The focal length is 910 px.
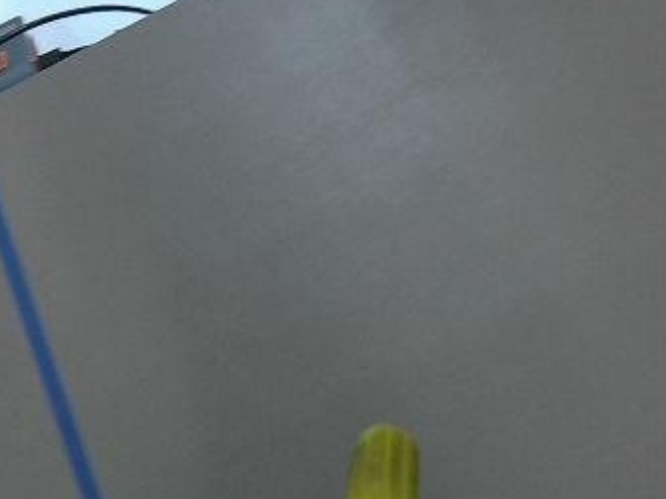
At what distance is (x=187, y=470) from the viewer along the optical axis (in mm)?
452

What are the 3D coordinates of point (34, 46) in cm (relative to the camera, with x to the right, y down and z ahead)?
(-20.4, -13.9, 61.4)

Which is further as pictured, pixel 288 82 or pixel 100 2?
pixel 100 2

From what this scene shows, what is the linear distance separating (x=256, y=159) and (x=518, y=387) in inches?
7.00

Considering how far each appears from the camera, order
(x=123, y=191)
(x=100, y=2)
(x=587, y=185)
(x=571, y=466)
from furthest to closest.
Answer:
(x=100, y=2), (x=123, y=191), (x=587, y=185), (x=571, y=466)

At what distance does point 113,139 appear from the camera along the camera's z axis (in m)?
0.50

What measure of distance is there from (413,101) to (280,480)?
20.4cm

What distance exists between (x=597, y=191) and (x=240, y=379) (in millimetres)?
199

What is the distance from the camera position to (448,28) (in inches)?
19.18

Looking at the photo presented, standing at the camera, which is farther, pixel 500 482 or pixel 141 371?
pixel 141 371

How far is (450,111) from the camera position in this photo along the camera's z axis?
1.560ft

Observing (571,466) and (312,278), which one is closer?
(571,466)

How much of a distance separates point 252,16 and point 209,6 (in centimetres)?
2.7

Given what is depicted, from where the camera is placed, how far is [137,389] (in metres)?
0.47

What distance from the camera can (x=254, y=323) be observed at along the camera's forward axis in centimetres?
46.5

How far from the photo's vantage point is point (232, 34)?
50.7cm

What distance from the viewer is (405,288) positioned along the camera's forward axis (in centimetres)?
45.7

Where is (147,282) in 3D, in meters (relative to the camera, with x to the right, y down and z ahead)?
(-0.098, 0.017, 0.480)

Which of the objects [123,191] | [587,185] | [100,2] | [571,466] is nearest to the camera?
[571,466]

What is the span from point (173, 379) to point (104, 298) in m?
0.06

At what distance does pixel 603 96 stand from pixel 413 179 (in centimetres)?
10.2

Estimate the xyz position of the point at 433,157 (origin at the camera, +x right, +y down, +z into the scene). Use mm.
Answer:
(51, -47, 471)

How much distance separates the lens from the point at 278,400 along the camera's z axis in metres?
0.45
